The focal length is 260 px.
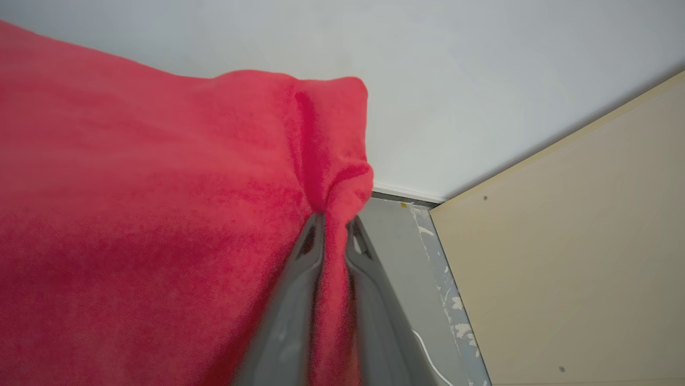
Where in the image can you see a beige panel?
(562,242)

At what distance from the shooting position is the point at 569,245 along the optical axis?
1.490 ft
